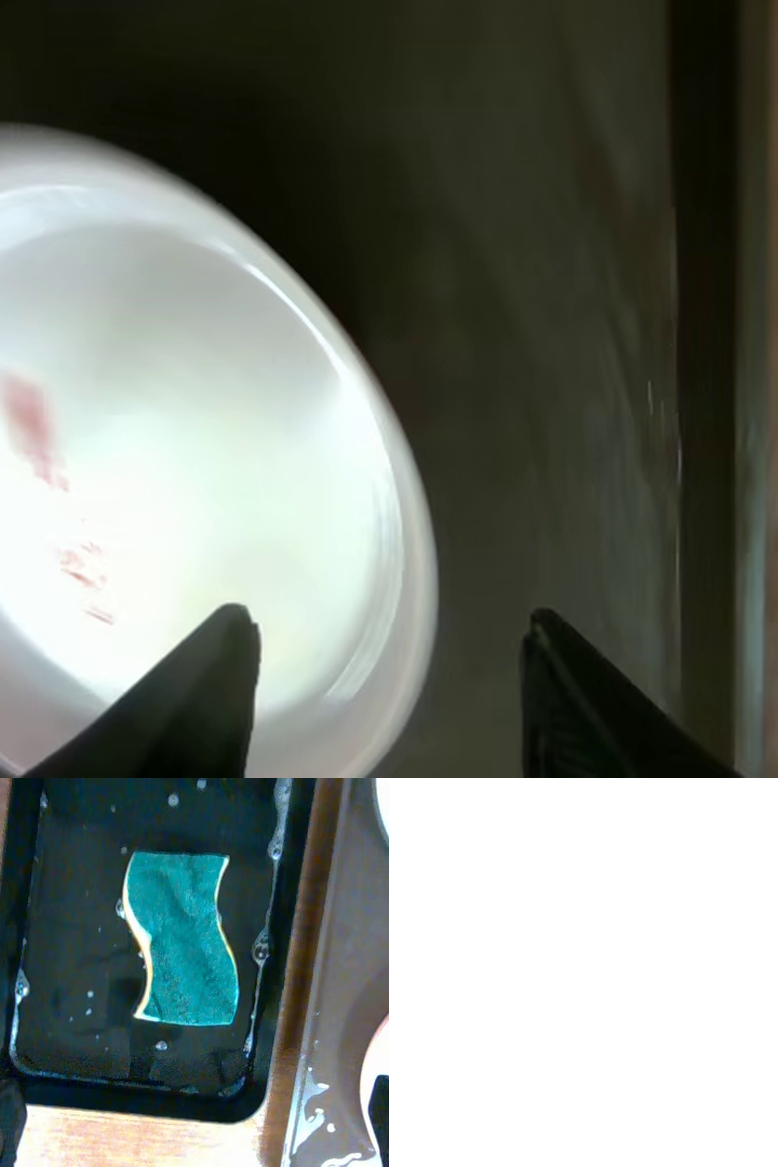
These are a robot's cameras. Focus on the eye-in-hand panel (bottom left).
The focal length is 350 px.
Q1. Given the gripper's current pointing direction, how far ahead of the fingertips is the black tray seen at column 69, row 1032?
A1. 6 in

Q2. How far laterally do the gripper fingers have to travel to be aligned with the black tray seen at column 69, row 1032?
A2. left by 4 in

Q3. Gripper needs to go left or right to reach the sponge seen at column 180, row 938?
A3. left

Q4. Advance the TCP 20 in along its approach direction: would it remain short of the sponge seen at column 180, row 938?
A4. no

